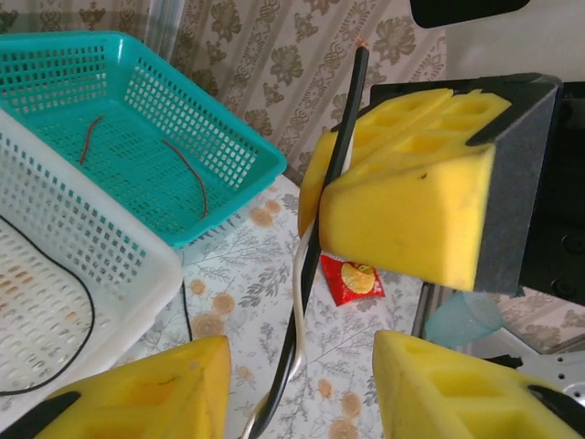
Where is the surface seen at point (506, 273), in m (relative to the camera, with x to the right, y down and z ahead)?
(0.056, 0.014, 0.094)

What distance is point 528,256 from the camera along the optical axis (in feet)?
0.38

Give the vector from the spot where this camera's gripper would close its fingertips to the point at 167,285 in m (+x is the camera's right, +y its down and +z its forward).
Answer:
(-0.115, 0.024, 0.221)

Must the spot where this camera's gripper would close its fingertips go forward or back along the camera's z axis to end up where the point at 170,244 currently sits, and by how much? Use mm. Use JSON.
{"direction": "forward", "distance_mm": 249}

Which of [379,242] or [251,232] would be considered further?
[251,232]

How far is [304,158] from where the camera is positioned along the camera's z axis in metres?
0.72

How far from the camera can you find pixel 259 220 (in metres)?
0.58

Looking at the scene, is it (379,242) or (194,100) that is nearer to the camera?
(379,242)

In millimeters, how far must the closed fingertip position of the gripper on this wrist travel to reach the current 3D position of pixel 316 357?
396

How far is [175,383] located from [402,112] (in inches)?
3.71

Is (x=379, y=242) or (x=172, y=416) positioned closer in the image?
(x=172, y=416)

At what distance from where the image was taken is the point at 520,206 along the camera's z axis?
0.09 metres

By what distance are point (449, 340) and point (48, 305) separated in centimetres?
53.7

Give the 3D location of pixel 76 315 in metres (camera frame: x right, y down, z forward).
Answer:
(-0.222, 0.097, 0.357)

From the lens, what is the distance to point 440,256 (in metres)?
0.08

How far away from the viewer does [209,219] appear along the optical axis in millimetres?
386

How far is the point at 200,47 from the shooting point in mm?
698

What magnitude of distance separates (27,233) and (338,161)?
1.394 ft

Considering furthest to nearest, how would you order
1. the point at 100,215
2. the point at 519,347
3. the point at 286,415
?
the point at 519,347, the point at 286,415, the point at 100,215

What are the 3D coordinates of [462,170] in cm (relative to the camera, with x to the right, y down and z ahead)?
(3.4, -1.0, 7.2)

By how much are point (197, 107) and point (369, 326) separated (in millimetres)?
430

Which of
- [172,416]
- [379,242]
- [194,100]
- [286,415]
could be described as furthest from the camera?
[194,100]

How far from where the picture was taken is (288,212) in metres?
0.62

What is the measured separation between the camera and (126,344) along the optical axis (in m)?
0.27

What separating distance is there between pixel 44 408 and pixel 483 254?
92mm

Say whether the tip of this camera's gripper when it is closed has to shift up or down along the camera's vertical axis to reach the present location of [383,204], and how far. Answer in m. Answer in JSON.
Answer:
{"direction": "up", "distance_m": 0.038}

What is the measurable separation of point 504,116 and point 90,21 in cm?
69.2
